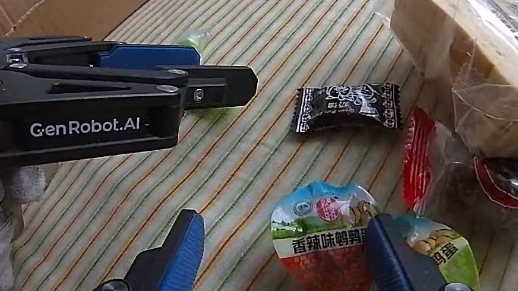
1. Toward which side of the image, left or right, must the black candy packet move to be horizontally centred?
left
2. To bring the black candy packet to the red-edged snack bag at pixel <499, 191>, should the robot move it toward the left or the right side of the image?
right
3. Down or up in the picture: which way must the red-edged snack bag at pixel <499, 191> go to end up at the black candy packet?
up
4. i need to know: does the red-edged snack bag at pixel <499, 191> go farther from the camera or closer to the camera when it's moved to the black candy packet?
farther
